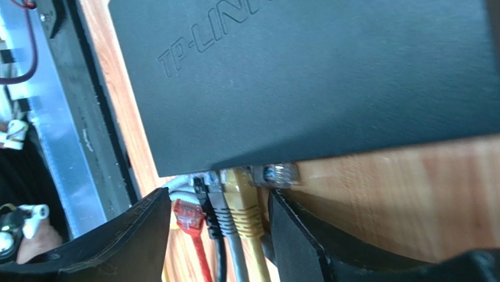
> Is the black box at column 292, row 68 positioned to the left or right of the gripper in this frame?
Right
> What's the camera's distance to the black box, in cm?
Approx. 9.1 centimeters
